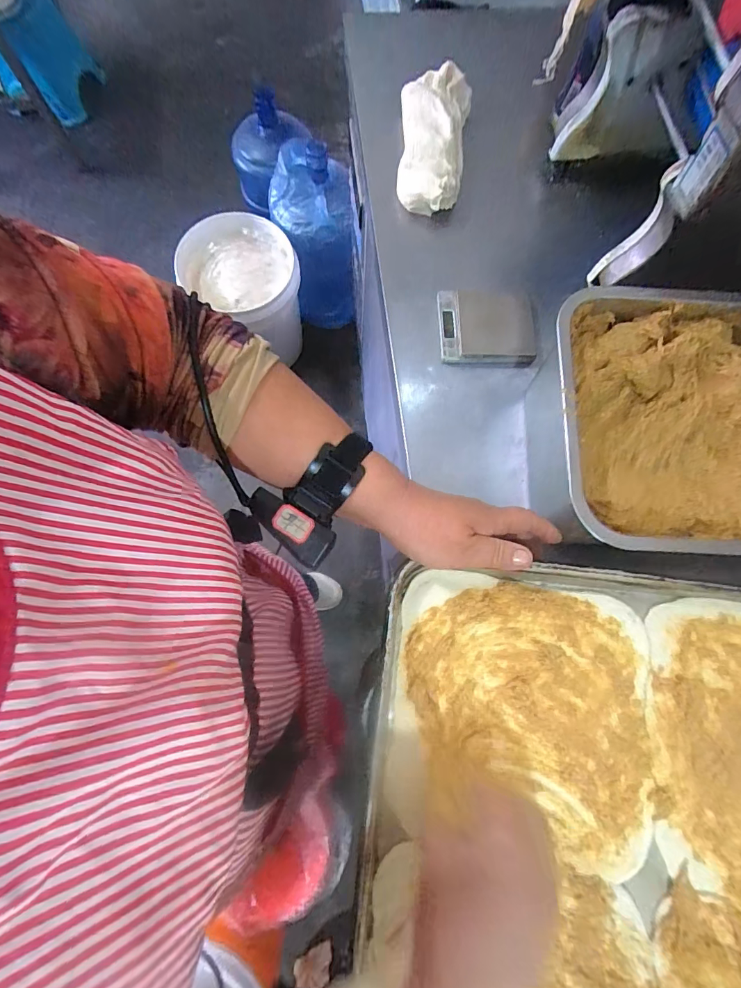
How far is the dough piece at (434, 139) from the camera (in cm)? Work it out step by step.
Edges: (437, 69), (430, 217)
Actual size: about 22.0 cm
Size in pixels = sqrt((437 - 430)^2 + (217 - 69)^2) = 148 px
Focal length: about 430 px
Distance from the camera = focal length * actual size / size in pixels = 430 * 22.0 / 148 = 63.9 cm
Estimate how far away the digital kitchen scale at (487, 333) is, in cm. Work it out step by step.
Edges: (438, 328), (535, 328)
Actual size: about 13.0 cm
Size in pixels = 535 - 438 = 97 px
Distance from the camera = focal length * actual size / size in pixels = 430 * 13.0 / 97 = 57.6 cm
